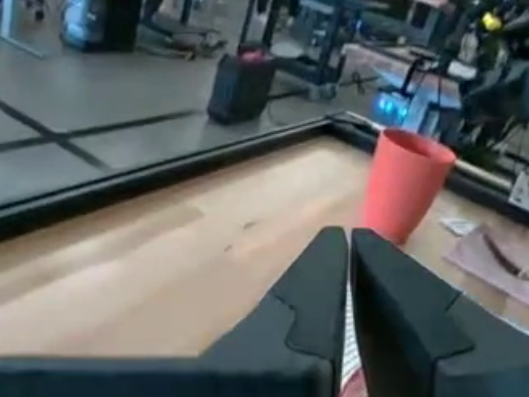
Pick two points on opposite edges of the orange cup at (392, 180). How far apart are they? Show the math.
True size ≈ 6.8 cm
Edge pixels: (370, 169), (432, 201)
Apparent size = sqrt((432 - 370)^2 + (201 - 169)^2) = 70 px
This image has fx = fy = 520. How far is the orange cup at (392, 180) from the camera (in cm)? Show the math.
Depth = focal length * true size / apparent size = 520 * 6.8 / 70 = 50.5 cm
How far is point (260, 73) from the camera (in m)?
3.444
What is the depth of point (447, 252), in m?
0.547
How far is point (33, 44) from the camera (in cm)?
351.3
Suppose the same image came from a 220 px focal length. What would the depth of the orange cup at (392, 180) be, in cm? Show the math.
Depth = focal length * true size / apparent size = 220 * 6.8 / 70 = 21.4 cm
